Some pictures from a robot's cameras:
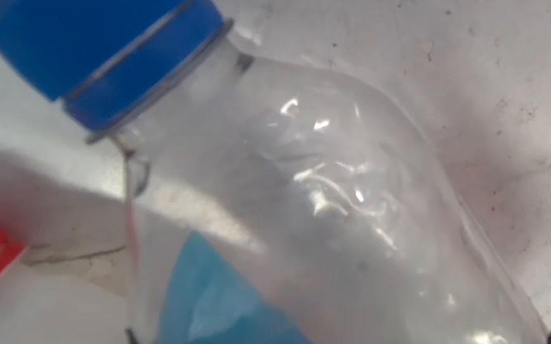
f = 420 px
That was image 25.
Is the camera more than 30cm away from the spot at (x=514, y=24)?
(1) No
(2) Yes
1
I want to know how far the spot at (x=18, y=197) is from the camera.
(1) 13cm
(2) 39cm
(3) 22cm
1
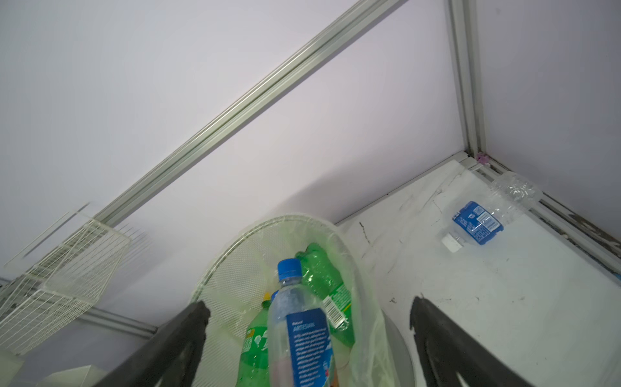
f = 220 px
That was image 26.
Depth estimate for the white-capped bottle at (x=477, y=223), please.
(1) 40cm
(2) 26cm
1
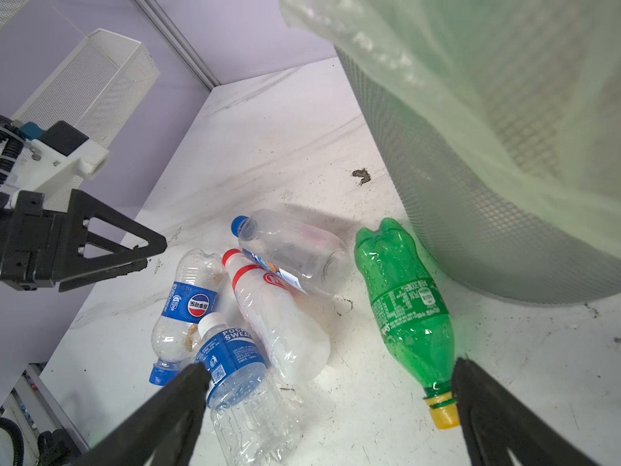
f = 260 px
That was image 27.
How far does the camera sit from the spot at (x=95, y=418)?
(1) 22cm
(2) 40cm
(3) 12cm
2
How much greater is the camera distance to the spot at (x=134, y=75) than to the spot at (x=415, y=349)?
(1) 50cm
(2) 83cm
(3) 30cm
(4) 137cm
3
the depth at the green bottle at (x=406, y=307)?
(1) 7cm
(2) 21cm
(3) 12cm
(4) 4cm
2
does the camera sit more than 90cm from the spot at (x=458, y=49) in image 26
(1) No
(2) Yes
1
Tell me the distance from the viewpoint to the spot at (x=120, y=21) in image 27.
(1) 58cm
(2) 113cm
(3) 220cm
1
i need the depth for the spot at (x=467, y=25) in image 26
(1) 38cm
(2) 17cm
1
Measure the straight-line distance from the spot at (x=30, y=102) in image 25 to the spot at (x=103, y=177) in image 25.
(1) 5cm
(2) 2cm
2
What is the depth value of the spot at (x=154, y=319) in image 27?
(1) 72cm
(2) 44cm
2
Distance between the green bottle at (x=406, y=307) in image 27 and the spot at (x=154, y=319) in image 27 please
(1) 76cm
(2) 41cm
2
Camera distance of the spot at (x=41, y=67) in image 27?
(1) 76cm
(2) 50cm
2
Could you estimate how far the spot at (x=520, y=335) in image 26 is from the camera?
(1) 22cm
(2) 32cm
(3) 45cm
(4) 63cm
2
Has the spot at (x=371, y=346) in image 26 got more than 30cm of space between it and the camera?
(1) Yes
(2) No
2
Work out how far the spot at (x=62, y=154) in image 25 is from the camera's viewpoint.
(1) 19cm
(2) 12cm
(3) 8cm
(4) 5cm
2
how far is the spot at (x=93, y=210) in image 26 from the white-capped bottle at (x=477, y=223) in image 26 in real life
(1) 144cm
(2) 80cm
2
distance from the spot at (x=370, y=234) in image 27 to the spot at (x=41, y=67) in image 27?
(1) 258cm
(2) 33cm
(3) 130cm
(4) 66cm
4
